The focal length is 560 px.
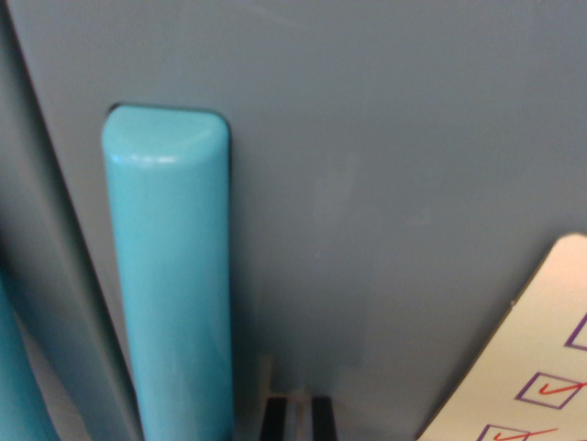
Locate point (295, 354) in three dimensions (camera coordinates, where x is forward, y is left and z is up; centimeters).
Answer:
(13.4, 0.0, -3.0)

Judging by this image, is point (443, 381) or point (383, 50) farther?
point (443, 381)

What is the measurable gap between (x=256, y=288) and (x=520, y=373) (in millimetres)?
64

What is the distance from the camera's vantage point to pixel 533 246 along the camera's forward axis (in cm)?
10.8

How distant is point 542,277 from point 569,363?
0.03 meters

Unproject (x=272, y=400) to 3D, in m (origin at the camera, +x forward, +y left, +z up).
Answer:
(0.145, 0.006, -0.045)

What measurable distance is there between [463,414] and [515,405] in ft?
0.04

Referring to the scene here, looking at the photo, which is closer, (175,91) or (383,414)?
(175,91)

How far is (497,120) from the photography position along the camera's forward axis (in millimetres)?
93

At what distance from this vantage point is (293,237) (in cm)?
11.1

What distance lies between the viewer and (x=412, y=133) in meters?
0.10

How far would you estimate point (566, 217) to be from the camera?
4.06 inches

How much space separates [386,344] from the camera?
12.8 centimetres

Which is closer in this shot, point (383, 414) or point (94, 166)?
point (94, 166)

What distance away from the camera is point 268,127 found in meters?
0.10

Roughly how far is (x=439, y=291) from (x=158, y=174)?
0.06 m

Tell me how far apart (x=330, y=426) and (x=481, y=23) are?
0.09 metres

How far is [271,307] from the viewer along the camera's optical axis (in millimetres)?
124

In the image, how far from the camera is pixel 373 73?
0.09m

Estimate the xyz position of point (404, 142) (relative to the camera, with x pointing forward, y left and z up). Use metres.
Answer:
(0.096, -0.018, 0.014)

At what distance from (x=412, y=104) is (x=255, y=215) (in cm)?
3.6
